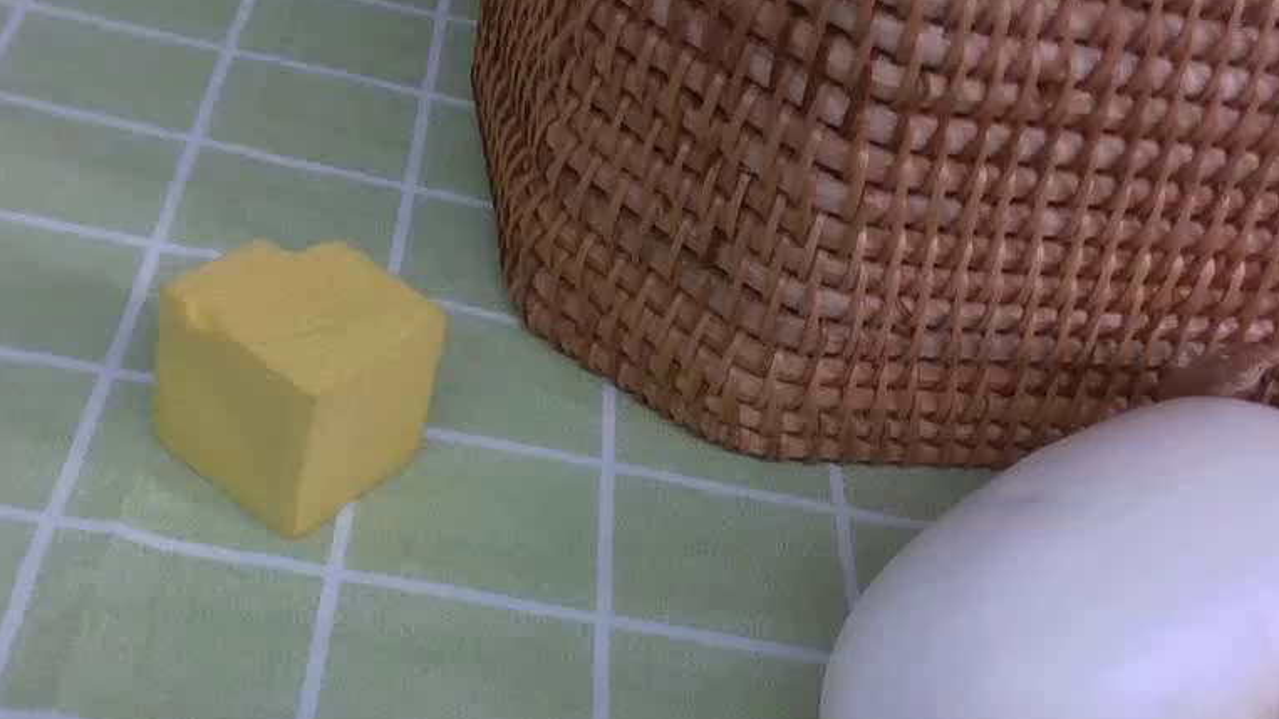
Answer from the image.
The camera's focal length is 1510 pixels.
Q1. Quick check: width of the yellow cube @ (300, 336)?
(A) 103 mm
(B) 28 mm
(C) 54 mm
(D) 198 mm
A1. (C) 54 mm

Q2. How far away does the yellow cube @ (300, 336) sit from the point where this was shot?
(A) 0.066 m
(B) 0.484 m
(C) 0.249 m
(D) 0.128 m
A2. (C) 0.249 m

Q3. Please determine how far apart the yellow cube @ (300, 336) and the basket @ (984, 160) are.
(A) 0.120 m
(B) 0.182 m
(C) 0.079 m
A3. (A) 0.120 m

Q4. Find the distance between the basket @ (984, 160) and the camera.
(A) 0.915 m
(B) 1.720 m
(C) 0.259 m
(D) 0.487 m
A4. (C) 0.259 m

